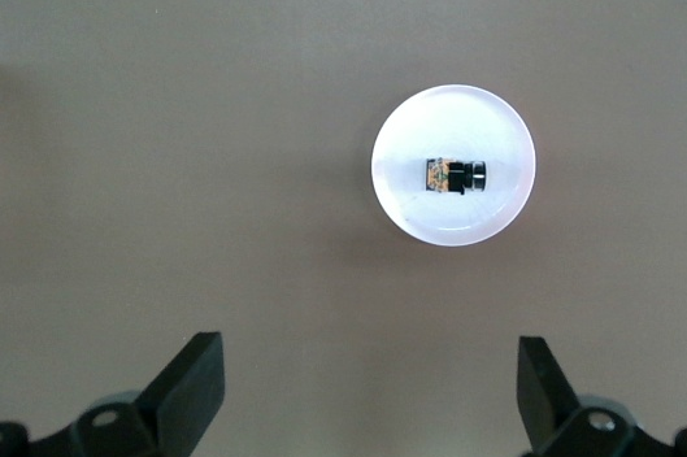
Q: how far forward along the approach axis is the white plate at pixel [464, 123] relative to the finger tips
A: 41.5 cm
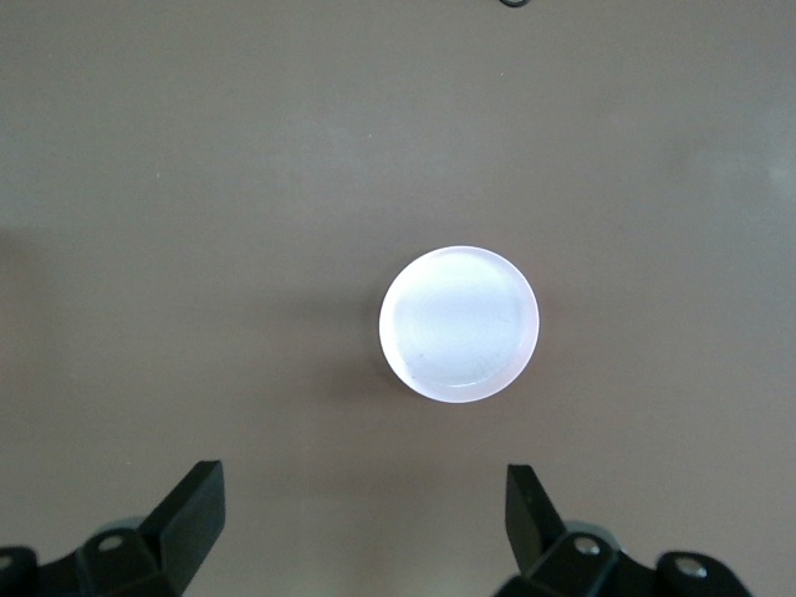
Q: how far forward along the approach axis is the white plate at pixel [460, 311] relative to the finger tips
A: 39.9 cm
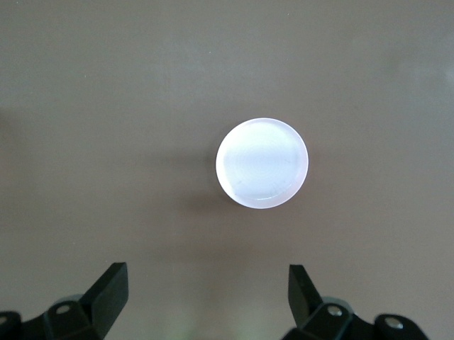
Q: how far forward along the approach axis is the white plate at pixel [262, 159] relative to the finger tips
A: 39.7 cm
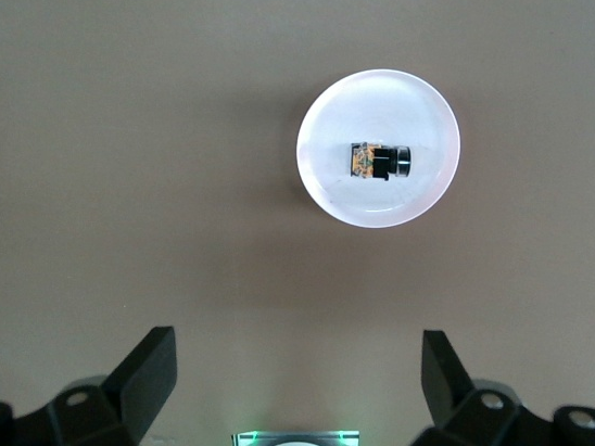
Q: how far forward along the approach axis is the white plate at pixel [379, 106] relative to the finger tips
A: 31.5 cm
